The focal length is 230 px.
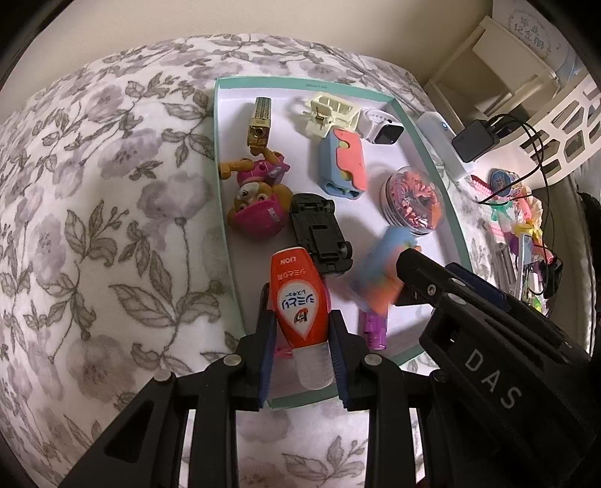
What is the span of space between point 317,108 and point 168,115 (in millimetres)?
152

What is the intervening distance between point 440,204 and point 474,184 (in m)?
0.19

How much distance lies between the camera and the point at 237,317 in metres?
0.16

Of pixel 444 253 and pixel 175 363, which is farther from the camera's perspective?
pixel 444 253

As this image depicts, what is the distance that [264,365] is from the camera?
0.256ft

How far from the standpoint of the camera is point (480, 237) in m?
0.26

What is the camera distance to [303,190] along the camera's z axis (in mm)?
191

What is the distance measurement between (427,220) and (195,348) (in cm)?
22.1

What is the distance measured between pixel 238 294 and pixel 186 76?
0.27 m

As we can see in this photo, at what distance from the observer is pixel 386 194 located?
0.20m

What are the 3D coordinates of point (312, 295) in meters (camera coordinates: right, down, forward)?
(0.006, 0.018, 0.111)

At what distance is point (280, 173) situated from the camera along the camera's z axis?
0.16 meters

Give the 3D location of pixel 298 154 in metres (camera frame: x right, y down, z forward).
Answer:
(-0.001, -0.097, 0.200)

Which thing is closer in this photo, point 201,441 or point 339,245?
point 201,441

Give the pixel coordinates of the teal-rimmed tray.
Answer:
(222, 195)

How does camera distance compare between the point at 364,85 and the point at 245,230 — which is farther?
the point at 364,85

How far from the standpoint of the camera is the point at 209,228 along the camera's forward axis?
166mm

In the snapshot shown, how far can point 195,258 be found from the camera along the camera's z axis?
15.8 cm

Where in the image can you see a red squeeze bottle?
(299, 297)
